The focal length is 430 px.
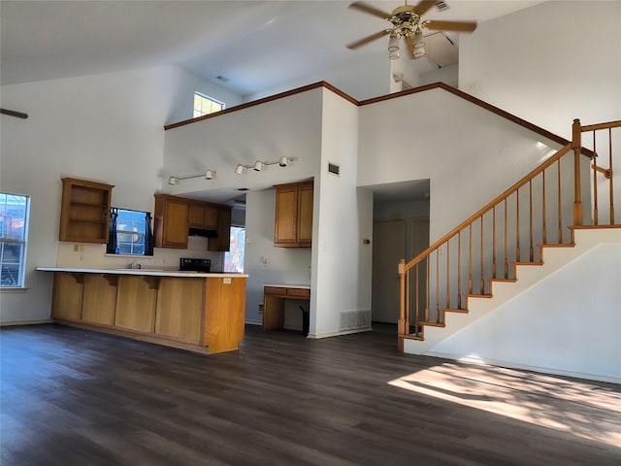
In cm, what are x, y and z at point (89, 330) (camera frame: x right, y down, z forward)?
(-325, 144, 630)

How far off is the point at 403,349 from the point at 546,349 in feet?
5.12

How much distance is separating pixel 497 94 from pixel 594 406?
5.44 m

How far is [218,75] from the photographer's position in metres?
9.55

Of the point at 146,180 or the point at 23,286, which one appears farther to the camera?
the point at 146,180

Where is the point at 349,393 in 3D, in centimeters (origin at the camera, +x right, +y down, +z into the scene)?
(31, 128, 341)

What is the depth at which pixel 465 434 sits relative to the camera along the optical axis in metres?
2.58

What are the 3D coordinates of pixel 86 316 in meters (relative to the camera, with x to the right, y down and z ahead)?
(-3.34, 1.25, 6.39)

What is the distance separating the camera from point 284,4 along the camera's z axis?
6637mm

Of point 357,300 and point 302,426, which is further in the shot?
point 357,300

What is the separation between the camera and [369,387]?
3.60 m

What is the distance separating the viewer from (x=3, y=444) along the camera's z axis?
2.23 metres

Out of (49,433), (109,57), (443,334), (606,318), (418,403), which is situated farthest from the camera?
(109,57)

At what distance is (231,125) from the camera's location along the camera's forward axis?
775cm

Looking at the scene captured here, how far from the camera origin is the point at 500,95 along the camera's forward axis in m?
7.13

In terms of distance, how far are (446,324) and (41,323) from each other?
6.26m

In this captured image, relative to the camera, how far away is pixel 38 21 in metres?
4.23

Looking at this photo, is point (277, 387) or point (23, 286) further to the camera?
point (23, 286)

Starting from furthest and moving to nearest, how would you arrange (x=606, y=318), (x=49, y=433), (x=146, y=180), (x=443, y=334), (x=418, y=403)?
(x=146, y=180)
(x=443, y=334)
(x=606, y=318)
(x=418, y=403)
(x=49, y=433)

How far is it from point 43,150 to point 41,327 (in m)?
2.84

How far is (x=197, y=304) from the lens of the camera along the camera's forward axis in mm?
4875

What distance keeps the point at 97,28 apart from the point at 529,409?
225 inches

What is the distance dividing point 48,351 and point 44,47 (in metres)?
3.55
